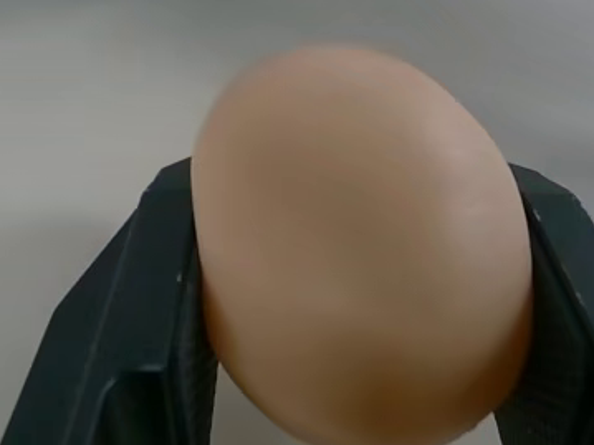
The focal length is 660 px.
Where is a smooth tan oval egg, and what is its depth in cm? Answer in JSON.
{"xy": [361, 250], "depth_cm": 6.4}
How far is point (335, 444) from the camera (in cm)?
6.4
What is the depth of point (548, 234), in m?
0.070
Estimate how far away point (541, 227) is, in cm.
7.1
